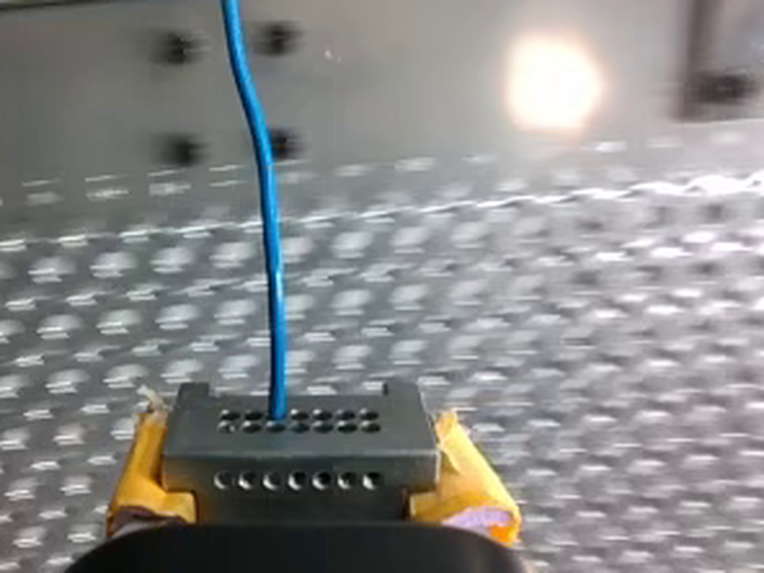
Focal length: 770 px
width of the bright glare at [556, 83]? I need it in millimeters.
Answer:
29 mm
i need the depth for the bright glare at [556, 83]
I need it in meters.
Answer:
0.244 m
